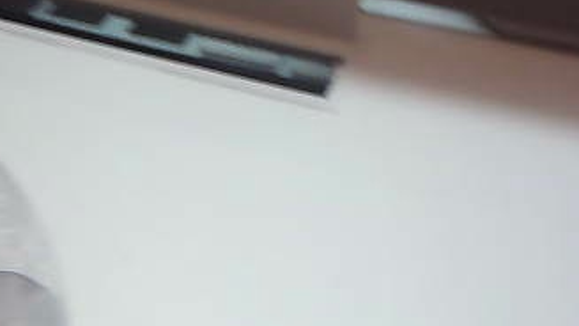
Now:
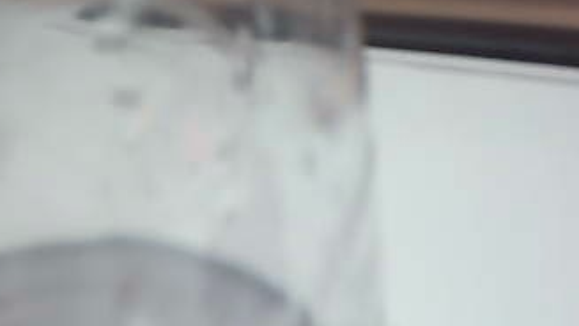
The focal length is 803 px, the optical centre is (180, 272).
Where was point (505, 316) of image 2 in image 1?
[186, 253]
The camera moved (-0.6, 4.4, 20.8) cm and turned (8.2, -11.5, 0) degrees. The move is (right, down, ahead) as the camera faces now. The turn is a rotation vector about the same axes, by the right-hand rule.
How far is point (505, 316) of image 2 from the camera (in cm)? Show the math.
Match in image 1: (186, 253)
Lens distortion: small
Corrected for the turn = (186, 253) rotated by (-8.2, 11.5, 0) degrees = (351, 370)
Disparity in x = 351 - 505 = -154 px
Pixels from centre = 351 - 180 = 171 px
Depth = (focal length * move right - pixels from centre * move ahead) / disparity = (803 * (-0.6) - 171 * 20.8) / (-154) = (-481.8 - 3556.8) / (-154) = -4038.6 / (-154) = 26.2 cm
